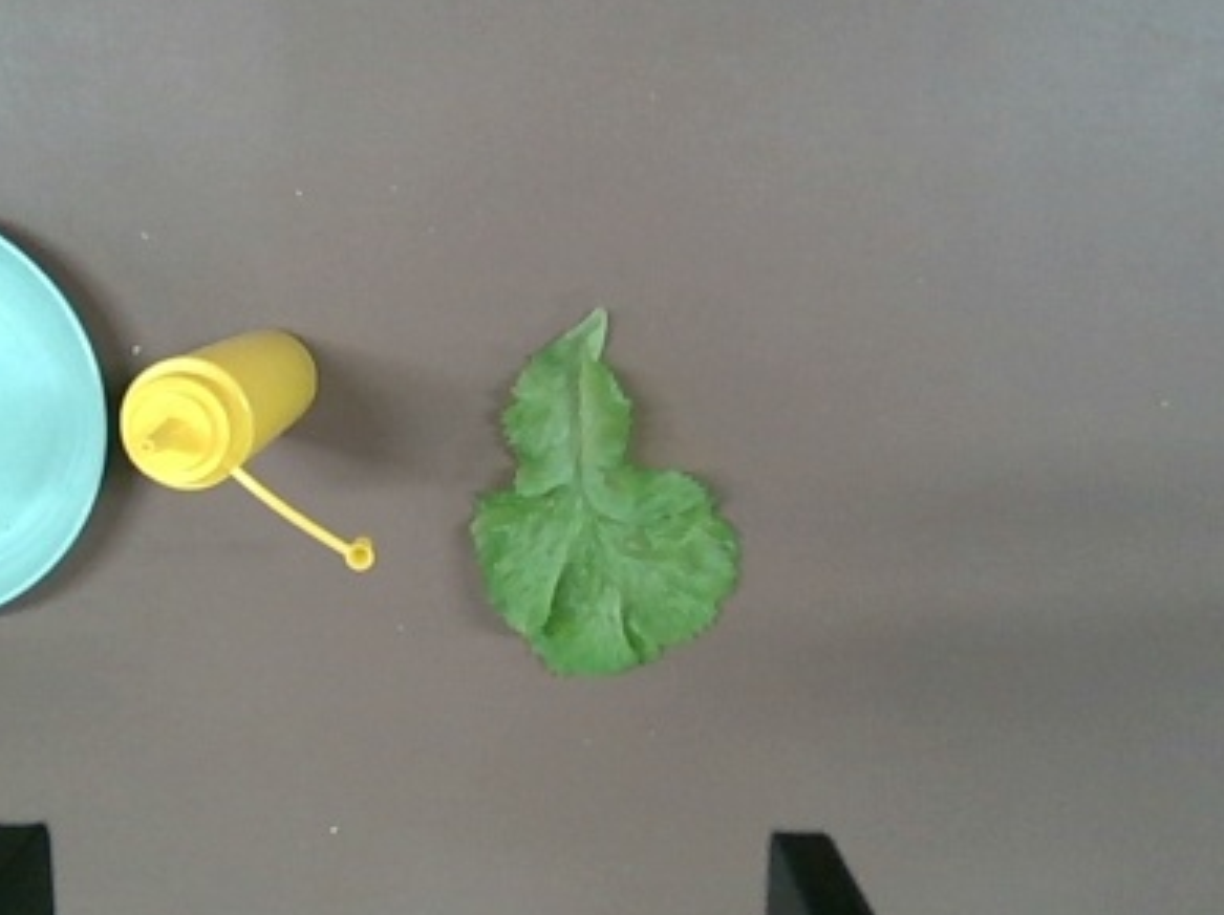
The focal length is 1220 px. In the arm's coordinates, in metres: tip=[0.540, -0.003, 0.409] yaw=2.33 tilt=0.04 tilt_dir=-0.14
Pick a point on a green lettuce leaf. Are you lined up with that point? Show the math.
Green lettuce leaf: at (608, 554)
Where the gripper would land: (497, 423)
Gap right in the picture ≈ 0.051 m
Gap up in the picture ≈ -0.061 m
Picture right, in the arm's axes = (cos(yaw), sin(yaw)) = (cos(2.33), sin(2.33)) = (-0.688, 0.725)
Picture up, in the arm's axes = (-sin(yaw), cos(yaw)) = (-0.725, -0.688)
Move = gap right * picture right + gap up * picture up = 0.051 * (-0.688, 0.725) + (-0.061) * (-0.725, -0.688) = (0.009, 0.079) m
Target = tip + move = (0.540, -0.003) + (0.009, 0.079) = (0.549, 0.076) m
Distance to move = sqrt(0.009^2 + 0.079^2) = 0.080 m
Lined up (within 0.02 m)? 0.080 >= 0.02, so no
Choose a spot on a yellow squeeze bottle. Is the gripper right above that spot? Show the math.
Yellow squeeze bottle: at (202, 410)
Where the gripper would land: (497, 423)
Gap right in the picture ≈ -0.097 m
Gap up in the picture ≈ 0.027 m
Picture right, in the arm's axes = (cos(yaw), sin(yaw)) = (cos(2.33), sin(2.33)) = (-0.688, 0.725)
Picture up, in the arm's axes = (-sin(yaw), cos(yaw)) = (-0.725, -0.688)
Move = gap right * picture right + gap up * picture up = -0.097 * (-0.688, 0.725) + 0.027 * (-0.725, -0.688) = (0.047, -0.089) m
Target = tip + move = (0.540, -0.003) + (0.047, -0.089) = (0.587, -0.092) m
Distance to move = sqrt(0.047^2 + (-0.089)^2) = 0.101 m
Lined up (within 0.02 m)? 0.101 >= 0.02, so no
